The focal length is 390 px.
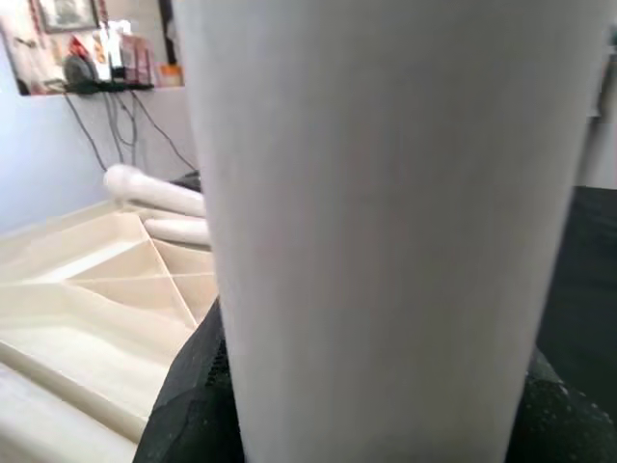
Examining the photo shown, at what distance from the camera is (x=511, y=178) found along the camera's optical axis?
0.142 ft

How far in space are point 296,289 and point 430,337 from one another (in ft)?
0.061

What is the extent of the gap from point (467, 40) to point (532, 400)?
0.177 ft

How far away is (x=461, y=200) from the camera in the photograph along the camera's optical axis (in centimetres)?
4.3

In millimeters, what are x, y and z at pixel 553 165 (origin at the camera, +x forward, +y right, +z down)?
(44, 28, -7)

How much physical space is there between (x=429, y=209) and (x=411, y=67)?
15 mm

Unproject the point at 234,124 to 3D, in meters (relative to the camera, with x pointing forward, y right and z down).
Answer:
(0.045, -0.008, -0.012)

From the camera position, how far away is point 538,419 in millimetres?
59

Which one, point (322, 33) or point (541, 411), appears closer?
point (322, 33)

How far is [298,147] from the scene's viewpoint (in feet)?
0.137

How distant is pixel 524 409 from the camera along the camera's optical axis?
60mm

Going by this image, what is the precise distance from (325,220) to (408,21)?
2.1 centimetres

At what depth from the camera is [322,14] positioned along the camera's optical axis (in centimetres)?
3.7

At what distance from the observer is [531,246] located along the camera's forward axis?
0.048 metres

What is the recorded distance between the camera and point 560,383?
0.062m

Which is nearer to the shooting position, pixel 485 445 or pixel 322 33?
pixel 322 33

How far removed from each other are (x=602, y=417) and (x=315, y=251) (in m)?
0.053

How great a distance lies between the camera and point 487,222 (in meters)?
0.045

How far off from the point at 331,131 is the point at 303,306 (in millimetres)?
22

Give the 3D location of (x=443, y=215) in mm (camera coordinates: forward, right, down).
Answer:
(43, 15, -1)
